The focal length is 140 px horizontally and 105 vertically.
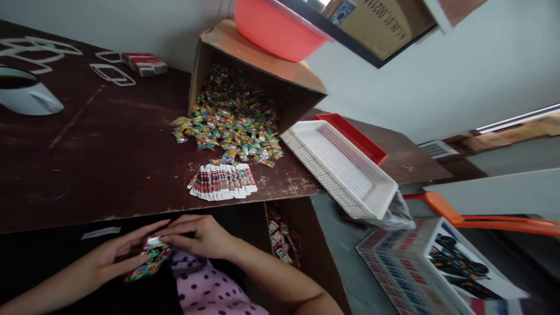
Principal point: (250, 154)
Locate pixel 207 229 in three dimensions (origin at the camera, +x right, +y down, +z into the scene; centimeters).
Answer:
(-7.5, 17.5, 24.0)

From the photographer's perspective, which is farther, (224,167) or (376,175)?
(376,175)

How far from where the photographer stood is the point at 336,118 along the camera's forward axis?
1107 mm

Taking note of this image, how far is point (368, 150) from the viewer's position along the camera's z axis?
1.092m

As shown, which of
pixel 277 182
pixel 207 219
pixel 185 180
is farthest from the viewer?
pixel 277 182

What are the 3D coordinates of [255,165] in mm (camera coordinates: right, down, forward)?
(21, 54, 525)

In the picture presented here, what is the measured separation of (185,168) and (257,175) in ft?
0.801

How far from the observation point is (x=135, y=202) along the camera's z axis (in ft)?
1.036

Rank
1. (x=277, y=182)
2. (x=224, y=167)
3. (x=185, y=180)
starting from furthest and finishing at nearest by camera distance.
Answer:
1. (x=277, y=182)
2. (x=224, y=167)
3. (x=185, y=180)

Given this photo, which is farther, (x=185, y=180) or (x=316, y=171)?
(x=316, y=171)

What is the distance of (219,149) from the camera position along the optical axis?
500 mm

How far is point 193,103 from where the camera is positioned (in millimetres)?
502

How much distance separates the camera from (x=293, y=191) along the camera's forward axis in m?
0.519

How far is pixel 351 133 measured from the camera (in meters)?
1.115

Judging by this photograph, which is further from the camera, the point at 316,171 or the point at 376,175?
the point at 376,175

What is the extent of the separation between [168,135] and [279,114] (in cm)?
51.5

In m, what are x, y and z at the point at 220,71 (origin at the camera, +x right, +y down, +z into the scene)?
(-0.135, -0.505, 0.617)

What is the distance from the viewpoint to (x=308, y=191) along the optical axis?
21.70 inches

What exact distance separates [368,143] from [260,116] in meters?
0.989

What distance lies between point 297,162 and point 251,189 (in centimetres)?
30.2

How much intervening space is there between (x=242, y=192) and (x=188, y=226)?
0.205m

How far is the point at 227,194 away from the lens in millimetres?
397

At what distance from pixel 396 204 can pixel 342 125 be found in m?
1.151
